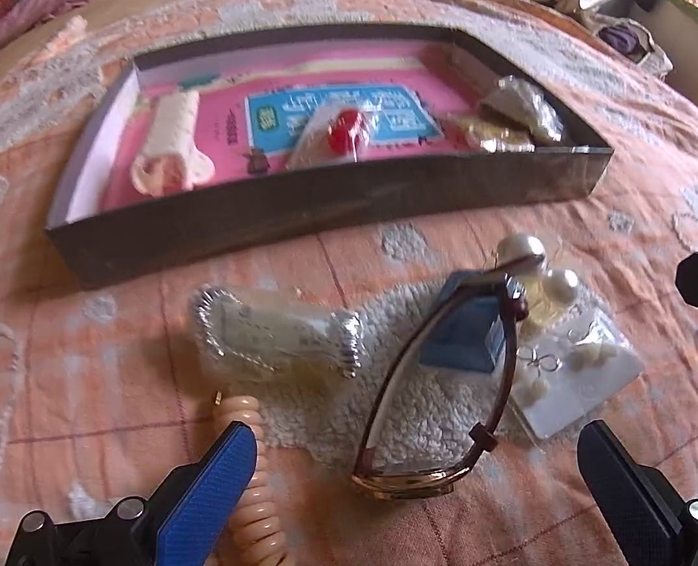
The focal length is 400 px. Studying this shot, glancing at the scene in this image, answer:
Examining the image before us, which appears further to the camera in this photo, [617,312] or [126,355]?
[617,312]

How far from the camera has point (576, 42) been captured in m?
0.478

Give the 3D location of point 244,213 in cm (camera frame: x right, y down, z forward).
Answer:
(-4.5, -3.0, 16.4)

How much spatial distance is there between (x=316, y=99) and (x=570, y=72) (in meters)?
0.345

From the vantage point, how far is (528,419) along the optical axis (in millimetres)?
135

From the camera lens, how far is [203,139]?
233mm

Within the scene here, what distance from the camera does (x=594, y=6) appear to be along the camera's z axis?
114.7 centimetres

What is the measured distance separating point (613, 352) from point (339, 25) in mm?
334

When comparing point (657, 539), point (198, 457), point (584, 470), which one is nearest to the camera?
point (657, 539)

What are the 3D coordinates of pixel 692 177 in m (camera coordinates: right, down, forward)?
(0.316, -0.112, 0.263)

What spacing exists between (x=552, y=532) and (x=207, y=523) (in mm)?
120

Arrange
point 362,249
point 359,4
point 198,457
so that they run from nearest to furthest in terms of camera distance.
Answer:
point 198,457
point 362,249
point 359,4

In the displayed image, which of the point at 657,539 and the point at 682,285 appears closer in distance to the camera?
the point at 657,539

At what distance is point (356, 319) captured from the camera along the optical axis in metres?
0.141

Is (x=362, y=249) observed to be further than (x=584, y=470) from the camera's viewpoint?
Yes

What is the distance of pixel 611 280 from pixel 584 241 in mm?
29

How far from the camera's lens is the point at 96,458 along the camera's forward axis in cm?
12.1

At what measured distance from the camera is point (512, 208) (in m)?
0.210

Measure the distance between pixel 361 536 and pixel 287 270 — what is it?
11.2 cm

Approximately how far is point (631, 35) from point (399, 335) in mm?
1704

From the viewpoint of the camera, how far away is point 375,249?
0.183 metres

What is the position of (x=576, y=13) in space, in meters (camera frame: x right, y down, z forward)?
(0.867, -1.162, 1.173)

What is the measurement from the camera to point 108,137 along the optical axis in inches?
8.56
